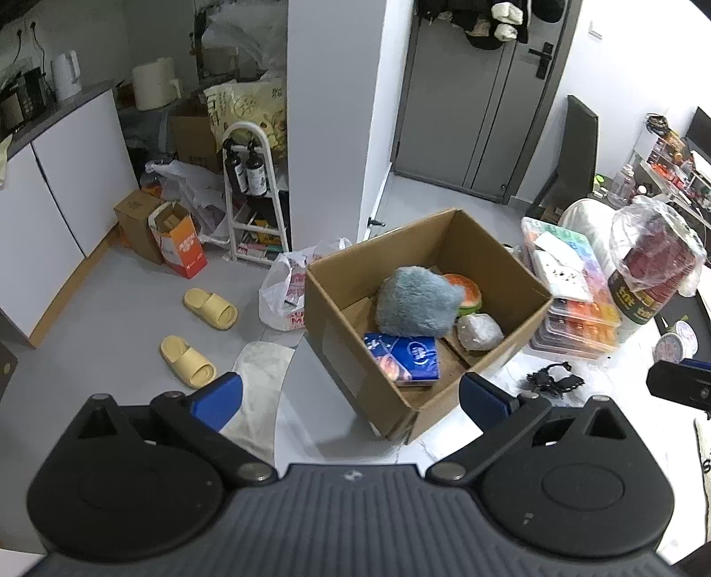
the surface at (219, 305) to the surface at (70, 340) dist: 0.749 metres.
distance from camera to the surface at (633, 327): 0.353 metres.
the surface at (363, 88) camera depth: 0.729 metres.
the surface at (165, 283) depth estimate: 1.229 metres.
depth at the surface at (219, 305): 1.120 metres.
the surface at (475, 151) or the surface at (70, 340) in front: The surface at (70, 340).
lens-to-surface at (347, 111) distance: 0.788 metres.
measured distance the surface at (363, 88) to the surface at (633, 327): 0.792 metres.
